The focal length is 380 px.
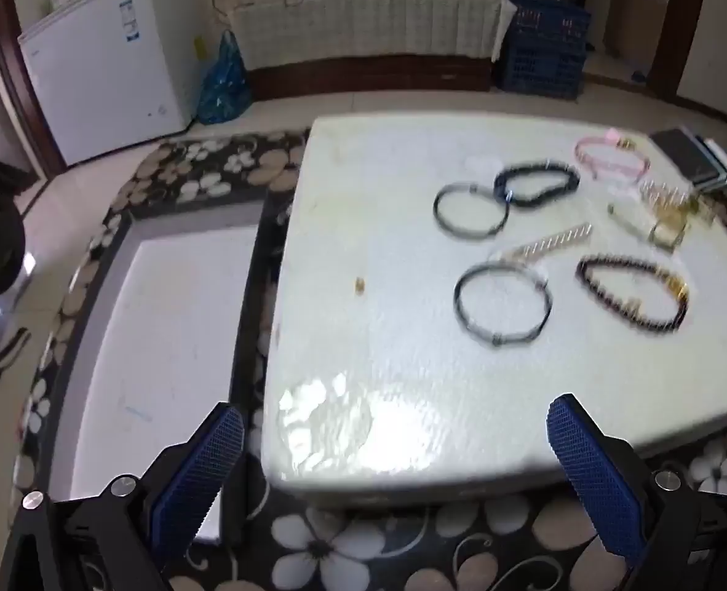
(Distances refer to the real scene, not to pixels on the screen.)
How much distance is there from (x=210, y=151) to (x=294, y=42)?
1237mm

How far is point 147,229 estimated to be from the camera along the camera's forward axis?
357mm

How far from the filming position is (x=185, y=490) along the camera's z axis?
73mm

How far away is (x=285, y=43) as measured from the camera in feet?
4.401

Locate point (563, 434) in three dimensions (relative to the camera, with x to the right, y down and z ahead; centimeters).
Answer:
(5.7, 4.0, 9.2)

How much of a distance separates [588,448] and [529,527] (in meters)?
0.156

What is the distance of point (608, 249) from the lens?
0.190 m

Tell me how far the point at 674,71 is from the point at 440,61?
1.749 meters

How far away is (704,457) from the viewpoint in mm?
181

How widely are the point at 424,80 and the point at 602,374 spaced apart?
66.17 inches

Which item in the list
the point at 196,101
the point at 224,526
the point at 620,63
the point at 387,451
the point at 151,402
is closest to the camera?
the point at 387,451

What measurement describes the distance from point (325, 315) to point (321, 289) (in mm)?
15

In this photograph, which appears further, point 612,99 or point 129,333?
point 612,99

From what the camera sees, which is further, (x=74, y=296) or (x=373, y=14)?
(x=373, y=14)

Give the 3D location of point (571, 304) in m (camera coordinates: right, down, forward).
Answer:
(0.104, 0.004, 0.169)

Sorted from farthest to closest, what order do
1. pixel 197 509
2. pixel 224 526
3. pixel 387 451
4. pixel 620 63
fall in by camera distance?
pixel 620 63, pixel 224 526, pixel 387 451, pixel 197 509

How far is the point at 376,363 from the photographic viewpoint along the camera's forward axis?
0.528 feet

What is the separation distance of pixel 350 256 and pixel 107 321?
0.262m

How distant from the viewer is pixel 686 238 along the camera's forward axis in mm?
194

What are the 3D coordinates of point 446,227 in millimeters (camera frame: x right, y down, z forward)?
(46, -38, 206)

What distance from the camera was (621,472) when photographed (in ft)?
0.206

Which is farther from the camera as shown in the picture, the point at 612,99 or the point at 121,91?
the point at 612,99

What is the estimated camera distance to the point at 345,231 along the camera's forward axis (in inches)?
8.30
